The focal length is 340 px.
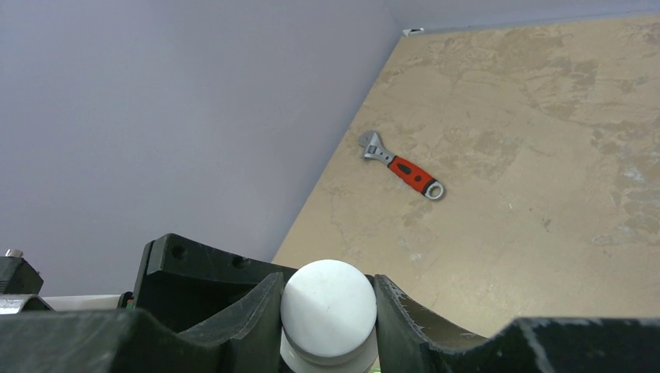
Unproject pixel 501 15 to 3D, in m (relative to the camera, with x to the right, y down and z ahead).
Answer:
(0.311, -0.329, 0.628)

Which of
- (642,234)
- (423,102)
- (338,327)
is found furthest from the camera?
(423,102)

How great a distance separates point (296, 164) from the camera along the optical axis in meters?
0.77

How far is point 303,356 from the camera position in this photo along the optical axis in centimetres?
11.7

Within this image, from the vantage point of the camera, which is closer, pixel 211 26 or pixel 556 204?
pixel 556 204

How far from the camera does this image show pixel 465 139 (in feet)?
1.89

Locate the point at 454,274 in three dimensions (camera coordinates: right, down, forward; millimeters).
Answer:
(174, 123, 491)

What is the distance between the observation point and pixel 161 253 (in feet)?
0.54

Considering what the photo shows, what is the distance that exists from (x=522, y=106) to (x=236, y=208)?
0.57m

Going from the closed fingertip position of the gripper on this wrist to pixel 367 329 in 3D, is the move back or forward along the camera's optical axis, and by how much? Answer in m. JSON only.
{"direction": "back", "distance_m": 0.031}

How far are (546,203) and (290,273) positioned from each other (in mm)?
399

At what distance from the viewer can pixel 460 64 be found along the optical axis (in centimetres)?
65.8

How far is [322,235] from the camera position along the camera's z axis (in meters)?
0.71

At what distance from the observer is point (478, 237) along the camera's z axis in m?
0.49

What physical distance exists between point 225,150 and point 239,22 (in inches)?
9.37

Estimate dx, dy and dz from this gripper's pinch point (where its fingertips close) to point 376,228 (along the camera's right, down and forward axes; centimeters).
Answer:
(7.6, 3.4, 47.5)

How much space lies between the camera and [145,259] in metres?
0.17

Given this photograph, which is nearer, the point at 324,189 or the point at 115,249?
the point at 115,249

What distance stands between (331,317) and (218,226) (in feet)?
2.09

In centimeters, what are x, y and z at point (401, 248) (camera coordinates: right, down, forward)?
(11.1, 9.7, 56.8)

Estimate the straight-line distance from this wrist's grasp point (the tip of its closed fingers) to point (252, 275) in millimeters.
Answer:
61

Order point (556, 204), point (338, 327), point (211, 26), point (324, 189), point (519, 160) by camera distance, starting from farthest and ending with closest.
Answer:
point (324, 189) → point (211, 26) → point (519, 160) → point (556, 204) → point (338, 327)

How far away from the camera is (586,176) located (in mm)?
433

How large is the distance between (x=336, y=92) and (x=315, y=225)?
31.1 centimetres

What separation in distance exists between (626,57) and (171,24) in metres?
0.69

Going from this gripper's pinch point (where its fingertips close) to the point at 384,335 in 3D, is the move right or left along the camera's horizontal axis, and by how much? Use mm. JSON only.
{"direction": "right", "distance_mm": 17}

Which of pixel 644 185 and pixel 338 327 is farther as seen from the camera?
pixel 644 185
